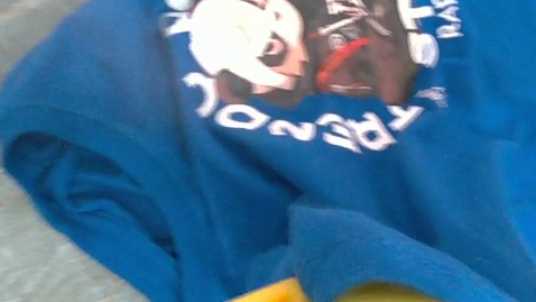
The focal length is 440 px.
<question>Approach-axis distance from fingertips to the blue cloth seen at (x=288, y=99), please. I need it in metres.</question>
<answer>0.199 metres.</answer>
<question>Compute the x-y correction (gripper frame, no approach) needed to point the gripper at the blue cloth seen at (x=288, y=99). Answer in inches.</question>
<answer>0.8 inches to the left and 1.6 inches down.</answer>
